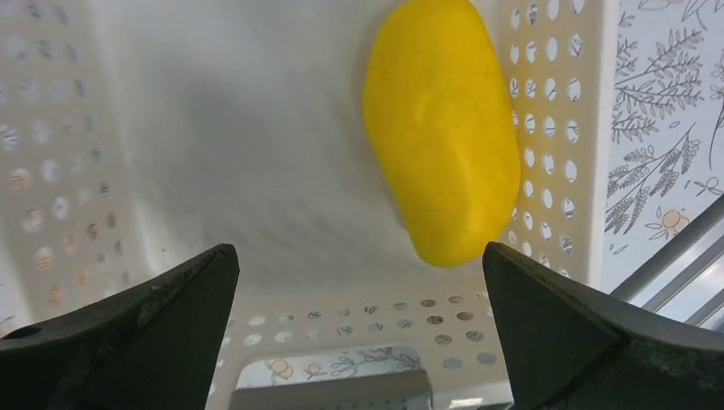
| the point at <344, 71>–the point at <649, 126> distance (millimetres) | 167 |
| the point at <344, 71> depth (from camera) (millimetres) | 212 |
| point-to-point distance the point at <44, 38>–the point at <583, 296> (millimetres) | 207 |
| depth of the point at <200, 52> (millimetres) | 206 |
